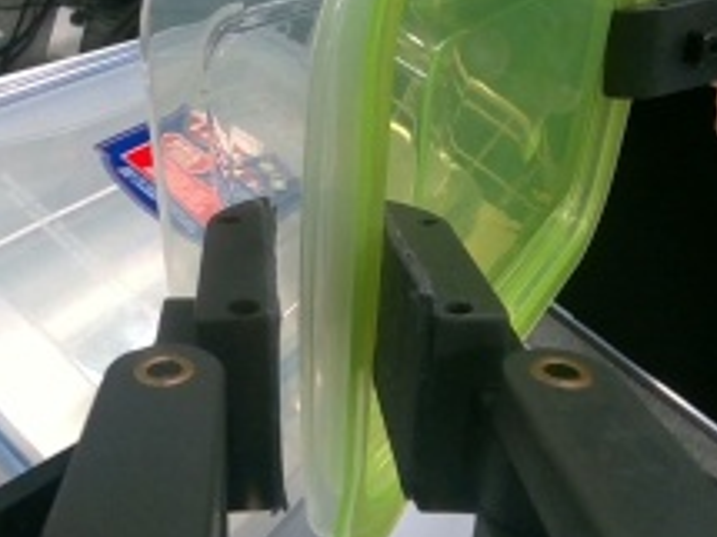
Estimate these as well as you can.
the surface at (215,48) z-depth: 6.6 inches
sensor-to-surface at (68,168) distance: 7.5 inches
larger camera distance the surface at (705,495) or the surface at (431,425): the surface at (431,425)
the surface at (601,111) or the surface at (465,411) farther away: the surface at (601,111)
